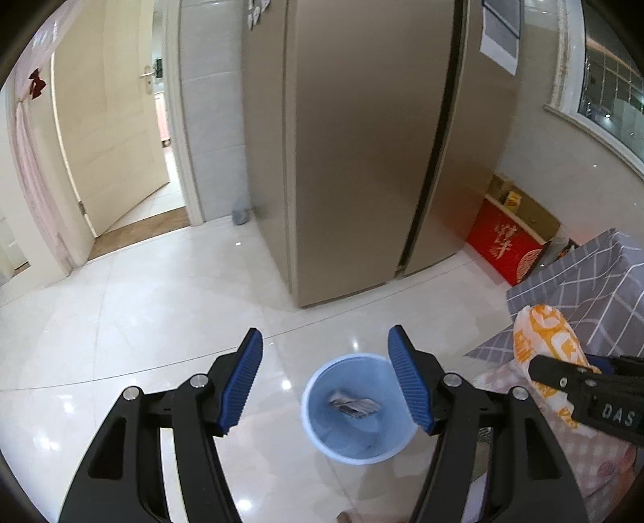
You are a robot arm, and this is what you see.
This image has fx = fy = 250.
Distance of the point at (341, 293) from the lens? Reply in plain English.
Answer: 910 mm.
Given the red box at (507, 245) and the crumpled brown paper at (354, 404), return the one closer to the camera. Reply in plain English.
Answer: the crumpled brown paper
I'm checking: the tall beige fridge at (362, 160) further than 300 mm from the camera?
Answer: Yes.
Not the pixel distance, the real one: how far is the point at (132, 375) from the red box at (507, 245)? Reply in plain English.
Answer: ~1726 mm
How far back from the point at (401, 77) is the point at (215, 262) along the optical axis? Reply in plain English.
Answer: About 621 mm.
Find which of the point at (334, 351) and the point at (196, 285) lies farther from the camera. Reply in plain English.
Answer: That's the point at (196, 285).
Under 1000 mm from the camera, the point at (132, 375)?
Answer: Yes.
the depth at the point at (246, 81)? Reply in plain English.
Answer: About 729 mm.
